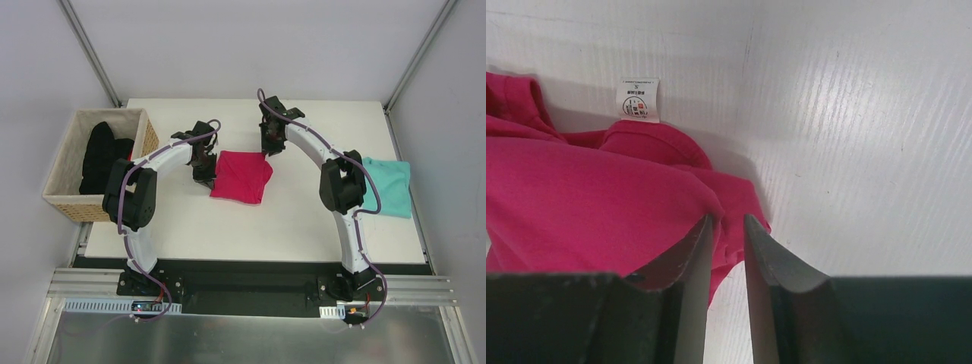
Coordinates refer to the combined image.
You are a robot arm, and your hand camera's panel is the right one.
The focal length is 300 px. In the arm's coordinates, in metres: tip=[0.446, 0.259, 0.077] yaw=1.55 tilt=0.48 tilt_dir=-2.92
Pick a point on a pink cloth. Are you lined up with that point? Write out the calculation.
Pink cloth: pixel (586, 205)
Spot straight below the gripper: (734, 192)
Error right in the image ≈ -0.076 m
Error up in the image ≈ 0.004 m
Image right, in the arm's axes = (cos(yaw), sin(yaw)) = (cos(1.55), sin(1.55)) = (0.021, 1.000)
Image up, in the arm's axes = (-sin(yaw), cos(yaw)) = (-1.000, 0.021)
Move = error right · image right + error up · image up = -0.076 · (0.021, 1.000) + 0.004 · (-1.000, 0.021) = (-0.006, -0.076) m
Goal = tip + move = (0.446, 0.259) + (-0.006, -0.076) = (0.440, 0.183) m
Length of the move = √((-0.006)² + (-0.076)²) = 0.076 m
Lined up (within 0.02 m)? 0.076 ≥ 0.02, so no
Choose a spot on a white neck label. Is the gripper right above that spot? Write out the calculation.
White neck label: pixel (639, 100)
Spot straight below the gripper: (734, 192)
Error right in the image ≈ -0.062 m
Error up in the image ≈ 0.052 m
Image right, in the arm's axes = (cos(yaw), sin(yaw)) = (cos(1.55), sin(1.55)) = (0.021, 1.000)
Image up, in the arm's axes = (-sin(yaw), cos(yaw)) = (-1.000, 0.021)
Move = error right · image right + error up · image up = -0.062 · (0.021, 1.000) + 0.052 · (-1.000, 0.021) = (-0.053, -0.061) m
Goal = tip + move = (0.446, 0.259) + (-0.053, -0.061) = (0.393, 0.198) m
Length of the move = √((-0.053)² + (-0.061)²) = 0.081 m
Lined up (within 0.02 m)? 0.081 ≥ 0.02, so no
